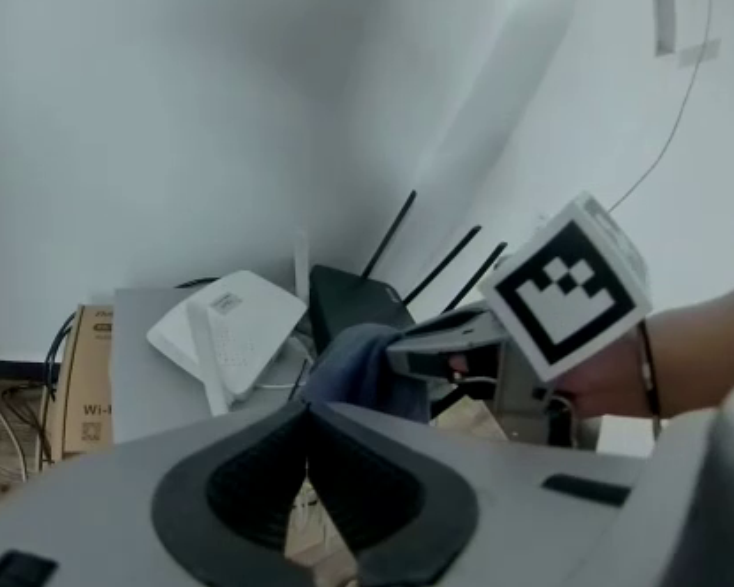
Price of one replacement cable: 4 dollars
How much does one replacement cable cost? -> One replacement cable costs 4 dollars.
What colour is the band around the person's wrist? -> The band around the wrist is black.
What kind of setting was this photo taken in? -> It was taken indoors, in front of plain pale walls.
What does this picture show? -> A wrist-camera view shows dark gripper jaws in front of a white router and a black router, with a cardboard box on the left and a person's arm beside a cube bearing a black-and-white marker on the right.
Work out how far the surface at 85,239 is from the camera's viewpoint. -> 8.7 in
